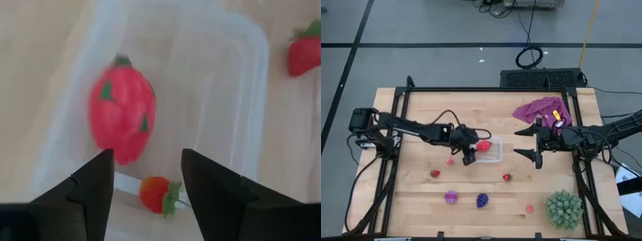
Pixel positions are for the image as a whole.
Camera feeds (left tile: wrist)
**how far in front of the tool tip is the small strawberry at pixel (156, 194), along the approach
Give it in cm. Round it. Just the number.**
3

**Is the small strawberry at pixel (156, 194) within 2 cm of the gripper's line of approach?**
No.

